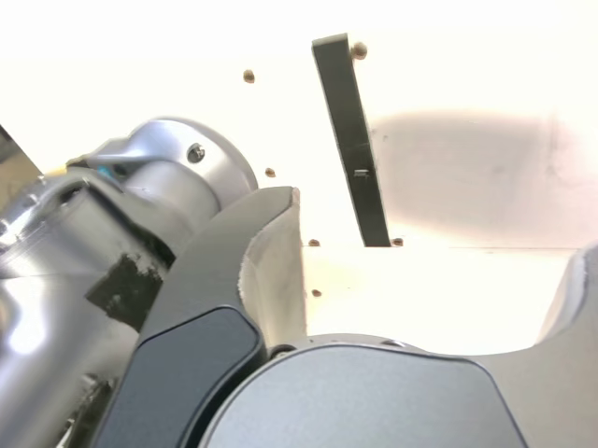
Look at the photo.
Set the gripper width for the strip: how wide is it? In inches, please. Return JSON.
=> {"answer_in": 0.7}
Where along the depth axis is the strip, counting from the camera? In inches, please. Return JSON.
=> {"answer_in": 8.6}
